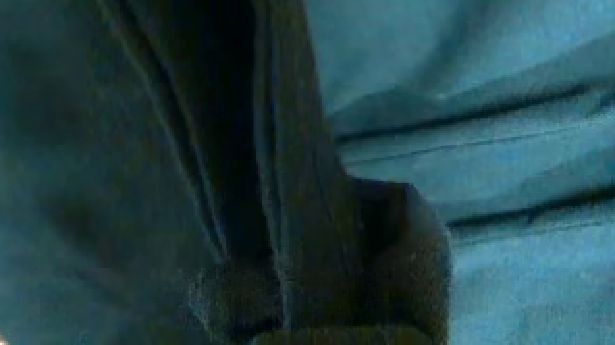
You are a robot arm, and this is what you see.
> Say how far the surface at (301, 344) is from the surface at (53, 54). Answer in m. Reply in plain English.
The distance from the surface at (301, 344) to the surface at (53, 54) is 0.132 metres.
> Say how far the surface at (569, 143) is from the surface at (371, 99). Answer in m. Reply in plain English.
The distance from the surface at (569, 143) to the surface at (371, 99) is 0.062 metres.
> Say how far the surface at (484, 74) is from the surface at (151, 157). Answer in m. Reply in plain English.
The distance from the surface at (484, 74) to the surface at (151, 157) is 0.097 metres.
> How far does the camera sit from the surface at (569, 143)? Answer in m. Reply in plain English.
The surface at (569, 143) sits 0.187 metres from the camera.
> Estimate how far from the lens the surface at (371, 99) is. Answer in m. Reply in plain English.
The distance between the lens and the surface at (371, 99) is 0.184 metres.
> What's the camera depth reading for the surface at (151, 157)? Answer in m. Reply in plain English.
The distance between the camera and the surface at (151, 157) comes out to 0.176 metres.
